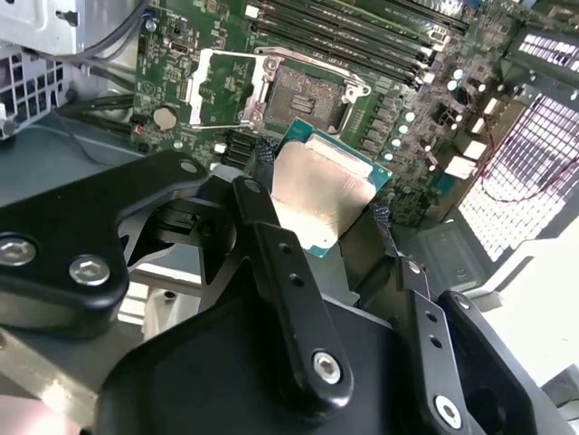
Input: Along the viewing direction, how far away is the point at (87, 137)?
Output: 331 mm
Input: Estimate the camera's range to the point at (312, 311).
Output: 72 mm
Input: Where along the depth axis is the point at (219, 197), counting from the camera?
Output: 107 mm
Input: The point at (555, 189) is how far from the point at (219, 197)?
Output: 235 mm
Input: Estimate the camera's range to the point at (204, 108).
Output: 319 mm
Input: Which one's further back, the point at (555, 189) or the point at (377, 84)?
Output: the point at (377, 84)
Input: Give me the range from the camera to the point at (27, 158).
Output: 285 mm
